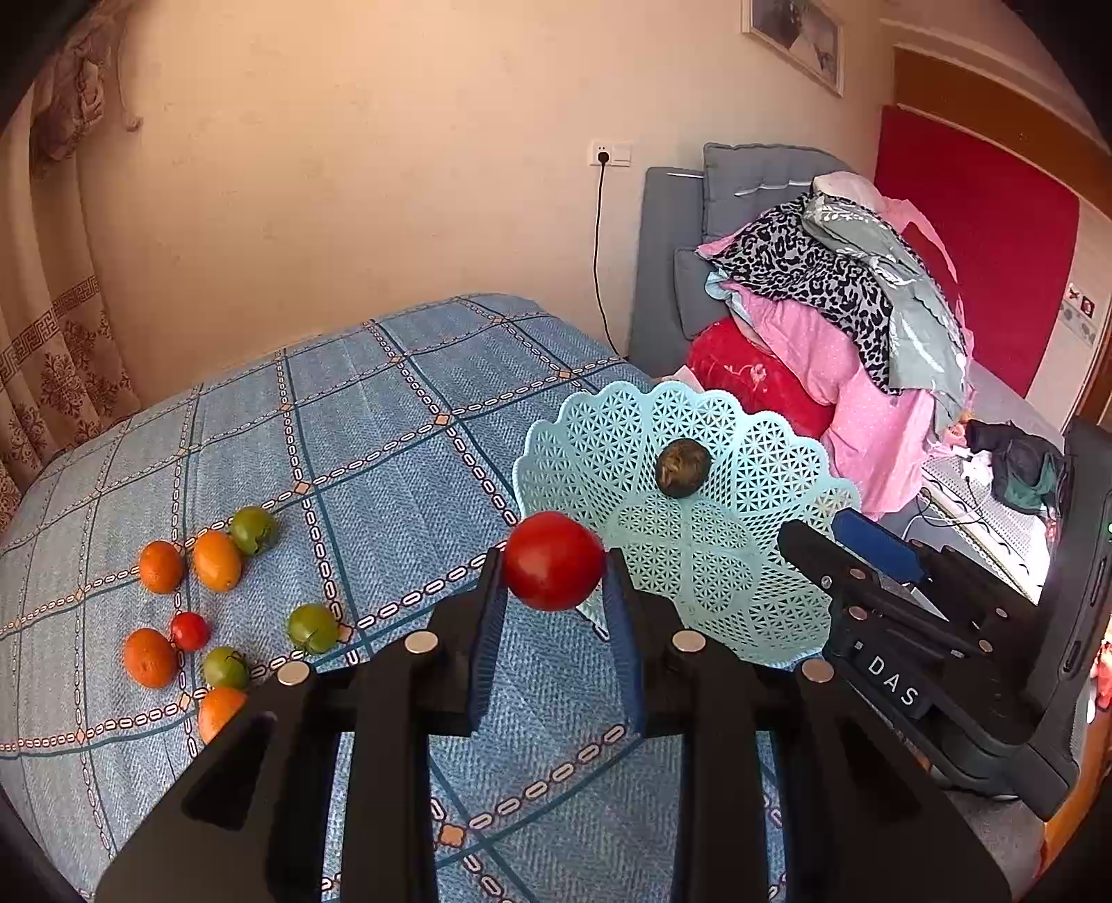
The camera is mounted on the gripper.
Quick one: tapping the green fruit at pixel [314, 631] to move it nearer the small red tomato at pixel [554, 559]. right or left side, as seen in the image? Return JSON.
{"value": "left"}
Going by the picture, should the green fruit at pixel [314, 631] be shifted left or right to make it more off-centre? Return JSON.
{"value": "left"}
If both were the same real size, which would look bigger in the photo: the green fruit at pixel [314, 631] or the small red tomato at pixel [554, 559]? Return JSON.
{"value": "the small red tomato"}
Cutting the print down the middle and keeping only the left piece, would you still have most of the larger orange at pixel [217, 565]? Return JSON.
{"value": "yes"}
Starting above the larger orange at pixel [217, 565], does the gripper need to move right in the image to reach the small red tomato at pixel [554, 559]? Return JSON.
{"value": "yes"}
